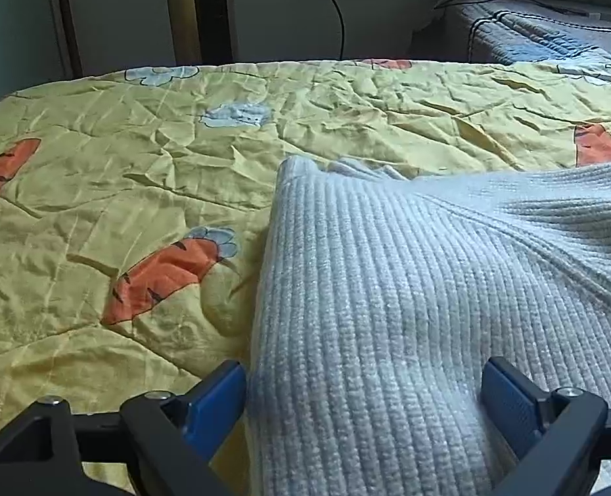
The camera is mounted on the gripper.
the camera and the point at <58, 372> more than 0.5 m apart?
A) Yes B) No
B
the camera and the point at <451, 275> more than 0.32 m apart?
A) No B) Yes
A
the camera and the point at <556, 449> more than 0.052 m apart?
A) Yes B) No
A
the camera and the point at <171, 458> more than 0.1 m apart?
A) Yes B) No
B
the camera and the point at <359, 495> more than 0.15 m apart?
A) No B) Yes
A
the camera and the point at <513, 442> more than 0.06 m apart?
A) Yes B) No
A
